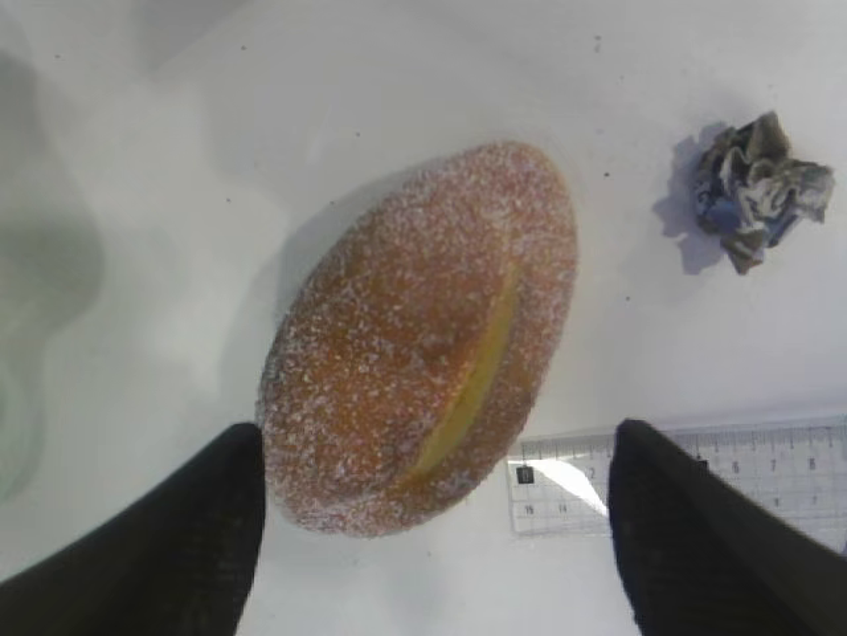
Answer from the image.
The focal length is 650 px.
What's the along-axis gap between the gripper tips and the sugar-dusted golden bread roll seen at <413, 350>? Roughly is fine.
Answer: 2cm.
